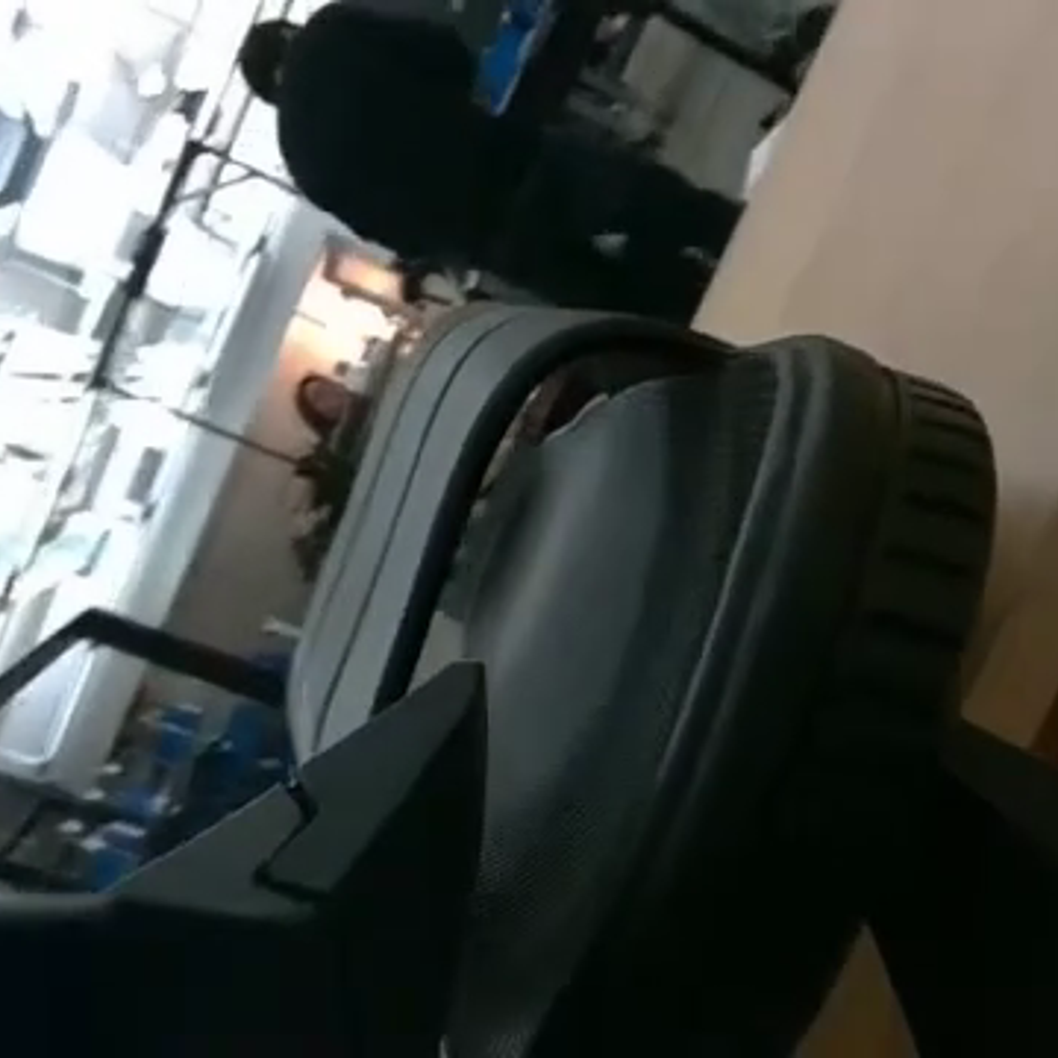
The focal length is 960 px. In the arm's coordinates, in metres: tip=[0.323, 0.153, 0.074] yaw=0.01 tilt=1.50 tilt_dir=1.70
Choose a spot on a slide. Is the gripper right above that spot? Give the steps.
Slide: at (709, 615)
Spot straight below the gripper: (657, 704)
Offset right in the picture: about 0.020 m
Offset up in the picture: about -0.015 m (as if seen from straight overhead; perspective puts the point's pixel above the landing spot)
Picture right, in the arm's axes = (cos(yaw), sin(yaw)) = (cos(0.01), sin(0.01)) = (1.000, 0.010)
Picture up, in the arm's axes = (-sin(yaw), cos(yaw)) = (-0.010, 1.000)
Move = offset right * picture right + offset up * picture up = 0.020 * (1.000, 0.010) + (-0.015) * (-0.010, 1.000) = (0.020, -0.015) m
New position = tip + move = (0.323, 0.153) + (0.020, -0.015) = (0.343, 0.138) m
Distance to move = sqrt(0.020^2 + (-0.015)^2) = 0.025 m
Lined up (within 0.02 m)? 0.025 >= 0.02, so no
